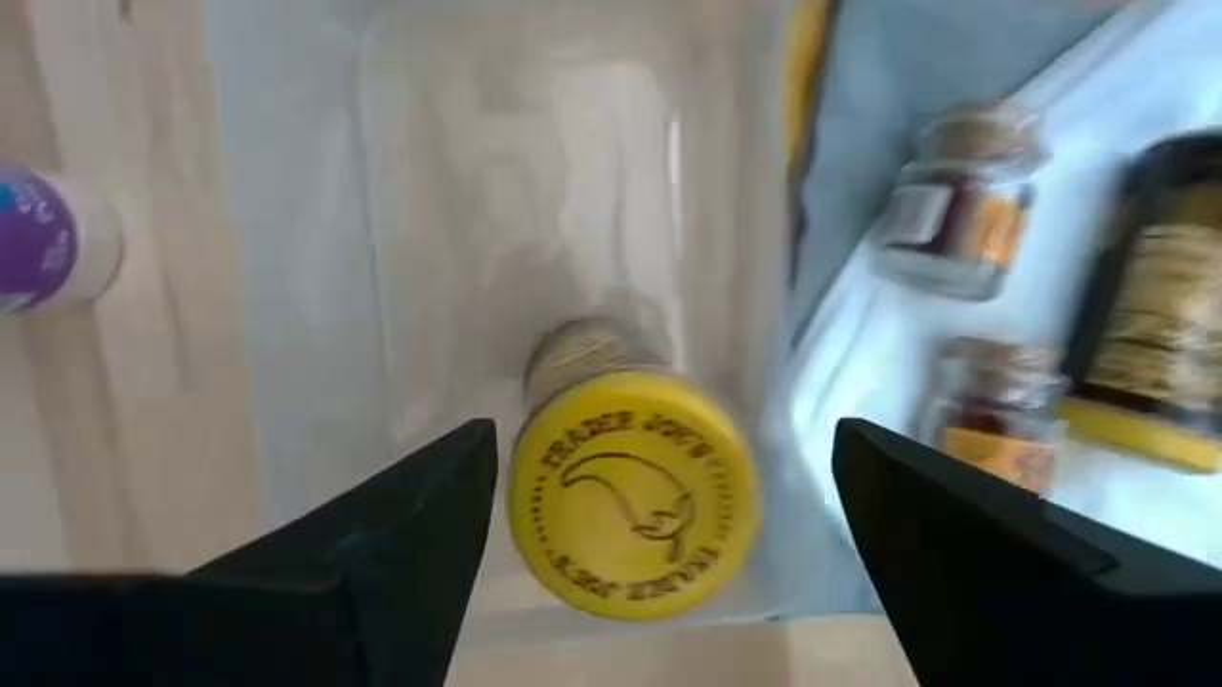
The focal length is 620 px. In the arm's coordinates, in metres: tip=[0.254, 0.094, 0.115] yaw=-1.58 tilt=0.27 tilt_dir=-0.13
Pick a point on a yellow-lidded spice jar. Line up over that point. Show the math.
Yellow-lidded spice jar: pixel (634, 493)
Where the gripper would land: (667, 443)
Error right in the picture ~ -0.006 m
Error up in the picture ~ -0.010 m
Picture right, in the arm's axes = (cos(yaw), sin(yaw)) = (cos(-1.58), sin(-1.58)) = (-0.009, -1.000)
Picture up, in the arm's axes = (-sin(yaw), cos(yaw)) = (1.000, -0.009)
Move = error right * picture right + error up * picture up = -0.006 * (-0.009, -1.000) + (-0.010) * (1.000, -0.009) = (-0.010, 0.006) m
New position = tip + move = (0.254, 0.094) + (-0.010, 0.006) = (0.244, 0.100) m
Distance to move = sqrt((-0.010)**2 + 0.006**2) = 0.012 m
Lined up before moving (within 0.02 m)? 0.012 < 0.02, so yes
